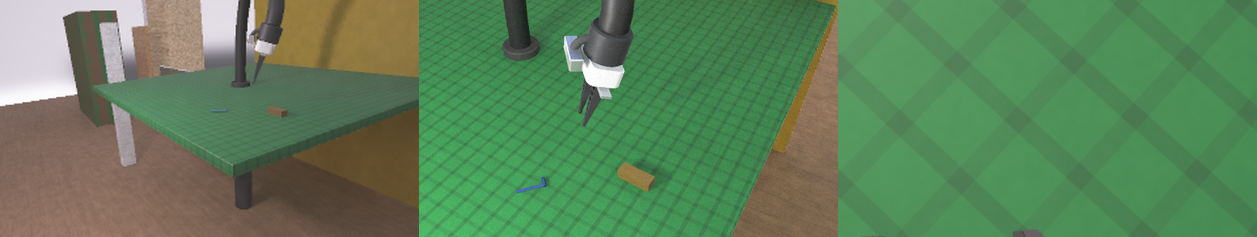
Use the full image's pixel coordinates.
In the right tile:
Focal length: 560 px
> I want to know how far the spot at pixel x=1000, y=236 is from the camera.
205 mm from the camera.
> The spot at pixel x=1183, y=199 is how far from the camera?
About 217 mm from the camera.
> What's the depth of the spot at pixel x=1203, y=16 in this frame?
Around 231 mm.
> Estimate the camera's range to the spot at pixel x=1071, y=135.
215 mm or so.
> How far into the scene is the spot at pixel x=873, y=138, counting from the camera?
The camera is 204 mm from the spot at pixel x=873, y=138.
> how far away is the spot at pixel x=1183, y=199 from the spot at pixel x=848, y=98
133 mm or so.
> For this image, determine the depth of the spot at pixel x=848, y=98.
Approximately 205 mm.
> What's the camera depth reading for the spot at pixel x=1123, y=234?
The camera is 212 mm from the spot at pixel x=1123, y=234.
